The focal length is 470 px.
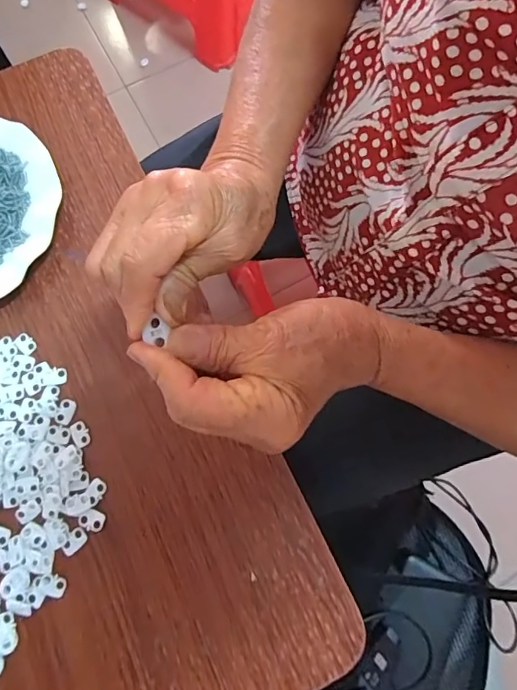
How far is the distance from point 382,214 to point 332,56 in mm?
112

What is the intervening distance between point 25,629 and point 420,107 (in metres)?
0.420

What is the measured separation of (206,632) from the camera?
1.236ft

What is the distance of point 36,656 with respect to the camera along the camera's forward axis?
14.29 inches

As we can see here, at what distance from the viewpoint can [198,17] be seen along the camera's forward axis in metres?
0.931

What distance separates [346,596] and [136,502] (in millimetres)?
163

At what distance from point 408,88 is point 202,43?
3.191 ft

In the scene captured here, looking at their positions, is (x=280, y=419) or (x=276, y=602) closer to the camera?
(x=280, y=419)

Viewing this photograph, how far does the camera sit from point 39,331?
0.390 m

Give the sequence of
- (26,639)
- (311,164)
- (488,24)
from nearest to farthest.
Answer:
1. (488,24)
2. (311,164)
3. (26,639)

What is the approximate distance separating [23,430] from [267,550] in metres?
0.205

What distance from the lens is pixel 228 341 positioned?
23.7 cm

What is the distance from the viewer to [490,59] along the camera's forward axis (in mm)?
191

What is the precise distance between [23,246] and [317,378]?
0.956 ft

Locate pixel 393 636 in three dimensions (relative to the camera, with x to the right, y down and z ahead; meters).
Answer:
(0.129, 0.279, 0.556)

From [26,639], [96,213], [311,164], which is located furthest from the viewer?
[96,213]

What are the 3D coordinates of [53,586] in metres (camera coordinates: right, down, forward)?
(-0.150, 0.167, 0.366)

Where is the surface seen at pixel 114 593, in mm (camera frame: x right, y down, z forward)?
(-106, 171, 371)

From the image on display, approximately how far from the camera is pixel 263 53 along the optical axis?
0.266 meters

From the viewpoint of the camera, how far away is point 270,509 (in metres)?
0.388

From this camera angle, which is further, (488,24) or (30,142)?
(30,142)

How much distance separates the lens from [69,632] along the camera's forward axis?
36.6 cm
